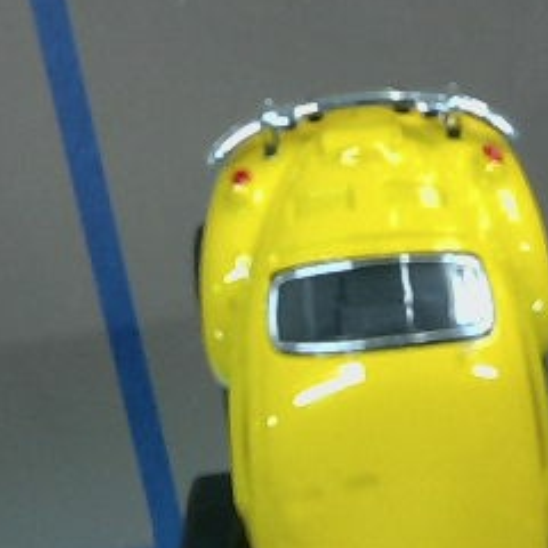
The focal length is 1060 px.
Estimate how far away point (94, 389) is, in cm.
32.8
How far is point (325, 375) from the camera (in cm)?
12.6
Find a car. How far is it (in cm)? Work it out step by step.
Location: (380, 302)
Opposite edges: (226, 396), (545, 392)
Size in the image = √((545 - 226)² + (396 - 392)²) = 319 px
Actual size ≈ 4.0 cm
Depth = focal length × actual size / size in the image = 1060 × 4.0 / 319 = 13.3 cm
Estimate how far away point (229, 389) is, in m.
0.138
